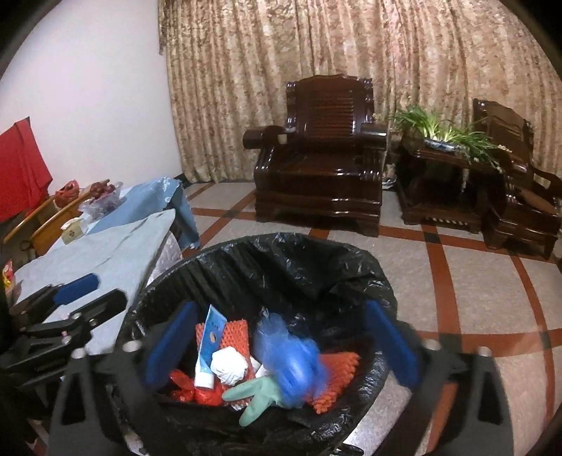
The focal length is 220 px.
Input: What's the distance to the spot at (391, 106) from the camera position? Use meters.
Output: 1.295
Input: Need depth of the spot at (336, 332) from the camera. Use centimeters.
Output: 24.1
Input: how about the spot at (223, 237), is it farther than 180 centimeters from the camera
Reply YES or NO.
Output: NO
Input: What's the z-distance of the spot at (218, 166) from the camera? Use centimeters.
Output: 230.2
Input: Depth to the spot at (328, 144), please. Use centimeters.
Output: 151.6
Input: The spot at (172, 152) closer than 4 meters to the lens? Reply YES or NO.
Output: YES
